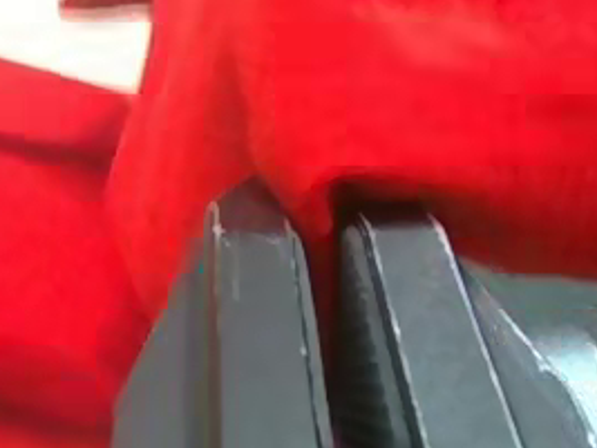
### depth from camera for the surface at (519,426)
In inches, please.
2.6 inches from the camera.

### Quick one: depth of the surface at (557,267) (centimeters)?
Roughly 9.3 centimeters from the viewpoint.

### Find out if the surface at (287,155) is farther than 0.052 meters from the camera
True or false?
True

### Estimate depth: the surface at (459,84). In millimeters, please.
90 millimeters or so.

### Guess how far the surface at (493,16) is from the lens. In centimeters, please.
9.8 centimeters or so.

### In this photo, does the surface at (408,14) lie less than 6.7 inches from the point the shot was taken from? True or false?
True

